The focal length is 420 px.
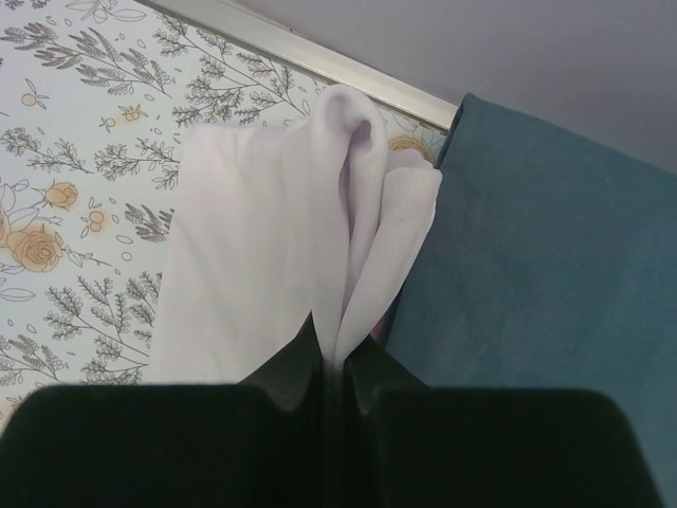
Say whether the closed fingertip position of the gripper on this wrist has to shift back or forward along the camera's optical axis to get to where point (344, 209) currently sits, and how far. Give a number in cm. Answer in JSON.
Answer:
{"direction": "back", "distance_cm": 3.7}

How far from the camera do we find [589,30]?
21.2cm

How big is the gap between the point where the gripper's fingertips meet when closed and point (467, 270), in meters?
0.102

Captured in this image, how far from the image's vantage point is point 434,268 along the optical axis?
224 millimetres

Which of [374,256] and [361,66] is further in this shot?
[361,66]

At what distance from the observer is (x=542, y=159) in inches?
9.00

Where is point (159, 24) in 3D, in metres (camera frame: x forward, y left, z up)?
(0.282, 0.123, 0.160)

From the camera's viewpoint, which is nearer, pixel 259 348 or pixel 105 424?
pixel 105 424

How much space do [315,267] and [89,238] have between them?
0.753 ft

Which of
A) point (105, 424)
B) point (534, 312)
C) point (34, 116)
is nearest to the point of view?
point (105, 424)

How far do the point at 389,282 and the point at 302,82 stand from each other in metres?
0.232

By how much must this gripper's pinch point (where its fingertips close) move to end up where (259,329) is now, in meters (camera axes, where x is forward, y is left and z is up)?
(0.075, 0.041, -0.019)

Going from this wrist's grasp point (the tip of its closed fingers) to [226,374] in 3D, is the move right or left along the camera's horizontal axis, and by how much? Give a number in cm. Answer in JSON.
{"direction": "left", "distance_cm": 6.3}

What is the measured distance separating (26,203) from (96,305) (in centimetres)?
8.0

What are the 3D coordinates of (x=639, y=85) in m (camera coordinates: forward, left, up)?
(0.232, -0.170, 0.098)

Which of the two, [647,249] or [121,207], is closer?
[647,249]

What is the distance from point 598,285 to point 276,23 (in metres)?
0.276

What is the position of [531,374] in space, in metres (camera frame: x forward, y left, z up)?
(0.220, -0.103, -0.062)

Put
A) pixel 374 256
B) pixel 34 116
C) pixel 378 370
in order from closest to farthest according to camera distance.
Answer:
pixel 378 370 → pixel 374 256 → pixel 34 116

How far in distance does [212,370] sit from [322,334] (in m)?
0.161

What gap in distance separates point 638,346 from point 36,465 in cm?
27.8

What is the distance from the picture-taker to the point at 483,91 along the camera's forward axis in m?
0.286

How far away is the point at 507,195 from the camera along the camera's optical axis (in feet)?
0.745

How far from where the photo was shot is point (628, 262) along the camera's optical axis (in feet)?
0.753

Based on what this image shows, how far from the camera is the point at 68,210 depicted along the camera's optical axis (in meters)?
0.271

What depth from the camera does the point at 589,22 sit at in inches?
8.18

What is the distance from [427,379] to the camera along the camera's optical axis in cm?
21.7
